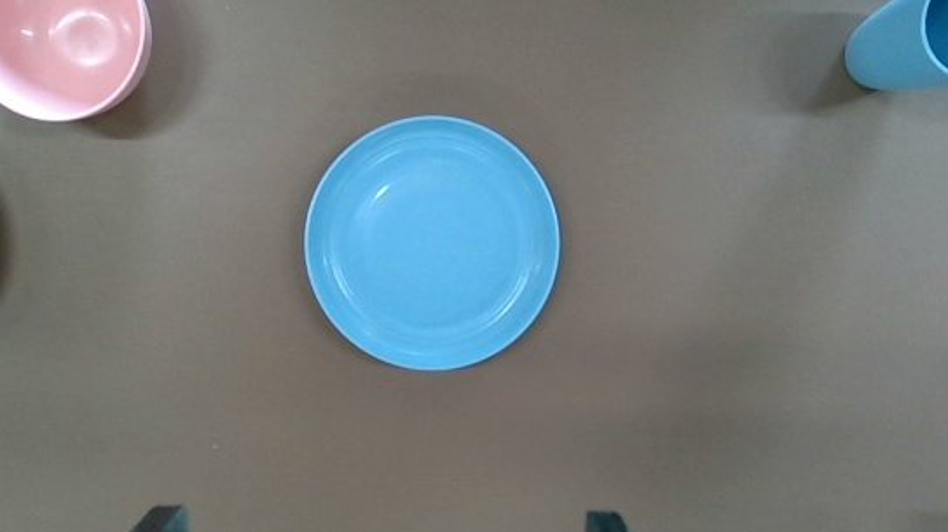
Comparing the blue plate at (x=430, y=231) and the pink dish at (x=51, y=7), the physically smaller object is the pink dish.
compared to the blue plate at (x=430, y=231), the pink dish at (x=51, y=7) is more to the left in this shot.
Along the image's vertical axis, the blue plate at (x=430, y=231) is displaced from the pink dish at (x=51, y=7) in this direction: down.
